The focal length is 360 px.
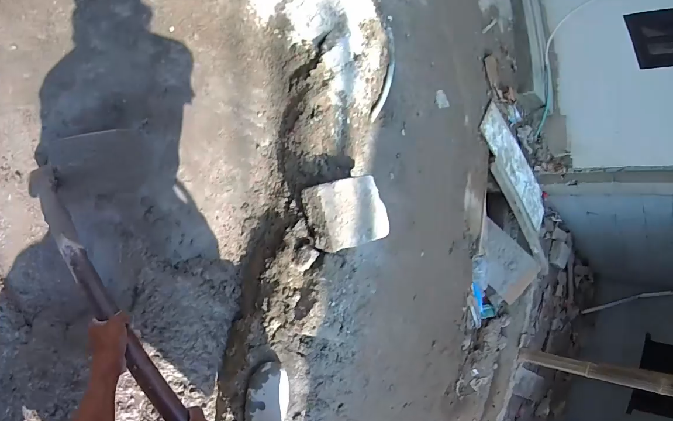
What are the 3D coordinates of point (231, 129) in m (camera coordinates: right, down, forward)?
(-0.255, -0.207, 0.861)

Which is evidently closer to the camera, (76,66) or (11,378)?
(11,378)

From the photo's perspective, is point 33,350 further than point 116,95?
No

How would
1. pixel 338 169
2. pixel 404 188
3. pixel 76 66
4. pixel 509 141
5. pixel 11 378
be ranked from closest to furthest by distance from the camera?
pixel 11 378 < pixel 76 66 < pixel 338 169 < pixel 404 188 < pixel 509 141

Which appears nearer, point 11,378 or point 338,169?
point 11,378

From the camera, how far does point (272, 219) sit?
86.7 centimetres

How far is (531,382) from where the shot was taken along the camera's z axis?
6.334 feet

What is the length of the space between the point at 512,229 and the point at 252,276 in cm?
151.5

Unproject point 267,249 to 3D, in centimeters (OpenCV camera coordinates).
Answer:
(-16.2, 9.2, 83.9)

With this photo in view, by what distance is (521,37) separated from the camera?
1850mm

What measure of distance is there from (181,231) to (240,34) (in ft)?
1.773

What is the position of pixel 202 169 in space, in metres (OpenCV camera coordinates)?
(-0.317, -0.105, 0.823)

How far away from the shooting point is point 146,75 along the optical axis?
2.375 feet

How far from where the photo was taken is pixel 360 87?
3.108 feet

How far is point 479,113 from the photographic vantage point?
4.998ft

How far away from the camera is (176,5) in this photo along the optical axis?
0.750m

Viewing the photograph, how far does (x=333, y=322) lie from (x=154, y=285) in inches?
16.95

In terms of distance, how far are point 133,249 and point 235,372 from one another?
14.28 inches

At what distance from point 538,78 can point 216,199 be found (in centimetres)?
191.9

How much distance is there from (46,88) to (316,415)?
3.771 feet

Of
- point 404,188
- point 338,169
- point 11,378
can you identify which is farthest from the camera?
point 404,188

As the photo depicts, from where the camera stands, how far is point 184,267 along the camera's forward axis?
780 millimetres

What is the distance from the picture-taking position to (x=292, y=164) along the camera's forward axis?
2.871 feet
